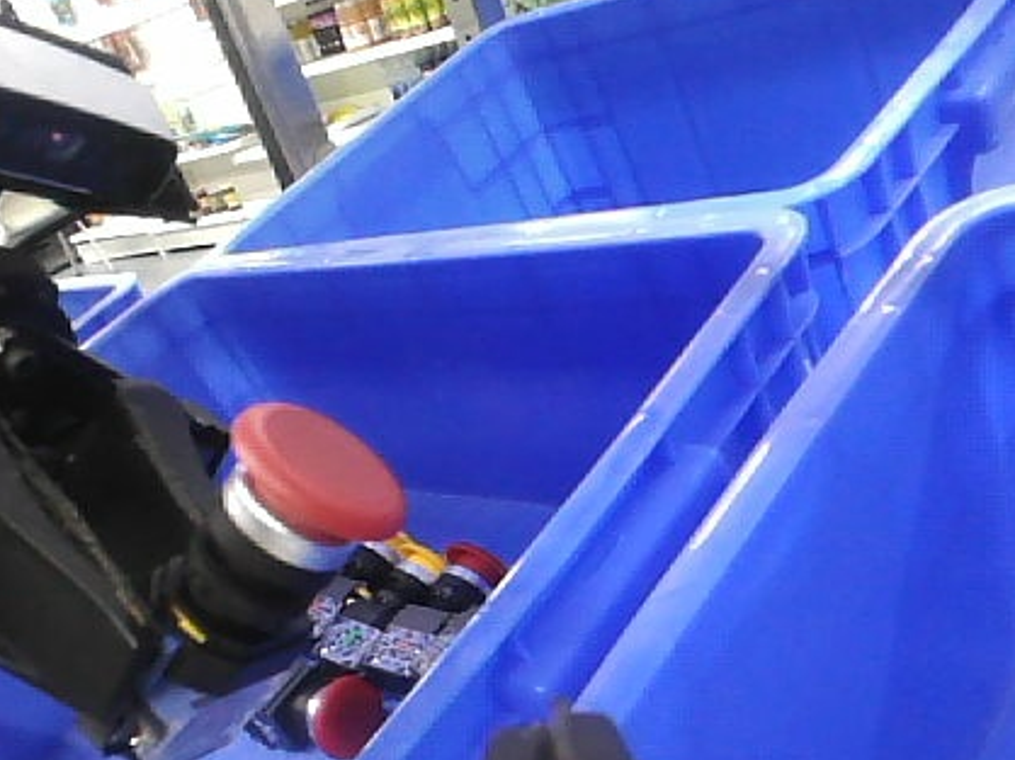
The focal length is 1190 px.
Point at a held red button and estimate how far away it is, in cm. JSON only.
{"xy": [316, 472], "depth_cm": 22.2}
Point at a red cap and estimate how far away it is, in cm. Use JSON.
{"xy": [348, 712], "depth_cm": 54.7}
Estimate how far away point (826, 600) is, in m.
0.332
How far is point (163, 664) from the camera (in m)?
0.228
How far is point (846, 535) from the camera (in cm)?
33.8
